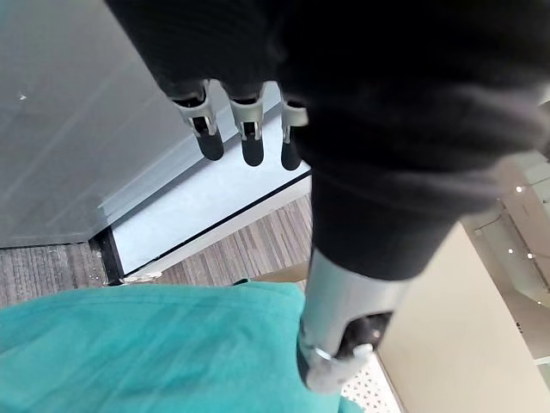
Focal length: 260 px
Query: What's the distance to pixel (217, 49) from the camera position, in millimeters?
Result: I'd say 66 mm.
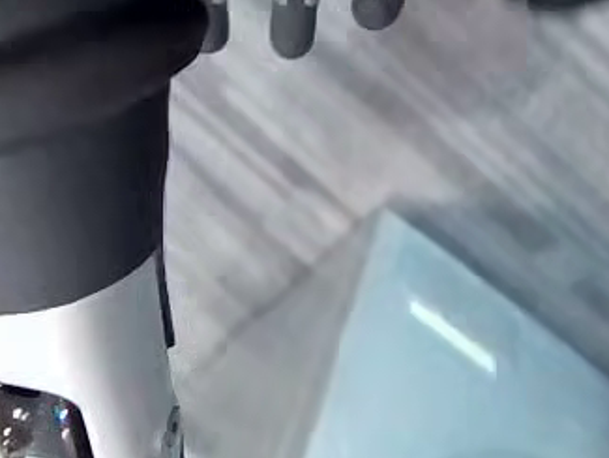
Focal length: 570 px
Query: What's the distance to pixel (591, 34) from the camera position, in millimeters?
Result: I'd say 505 mm.
